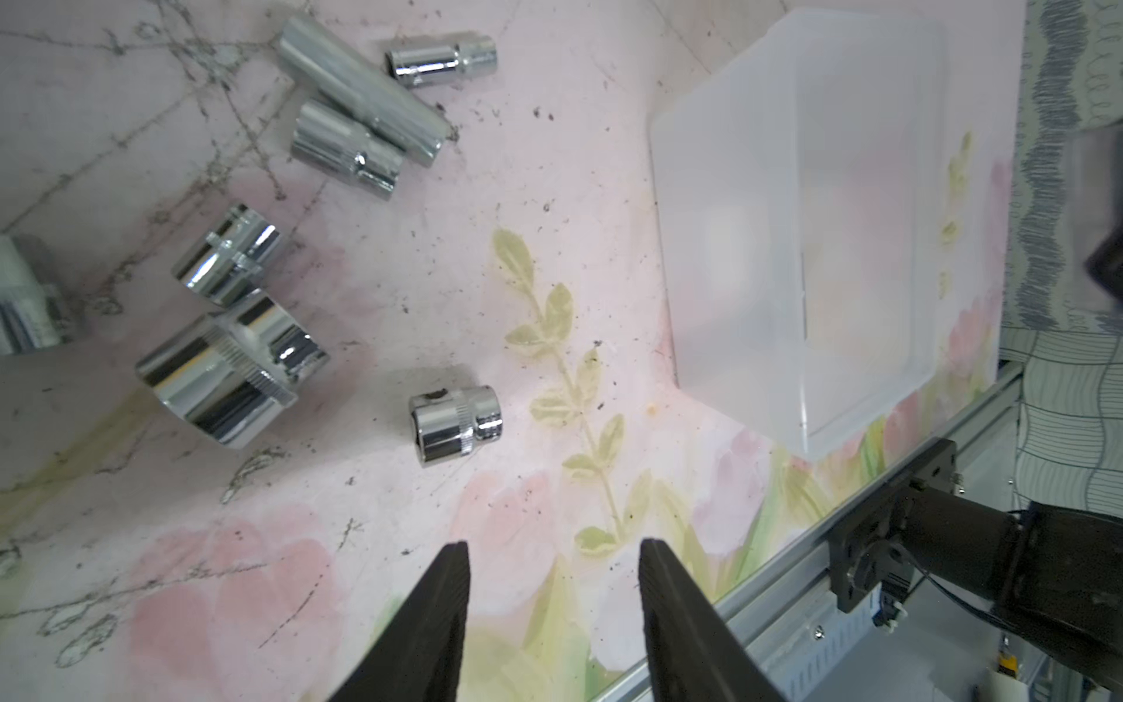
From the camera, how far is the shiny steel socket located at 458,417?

~5.3 inches

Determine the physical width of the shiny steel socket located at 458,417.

~1.2 inches

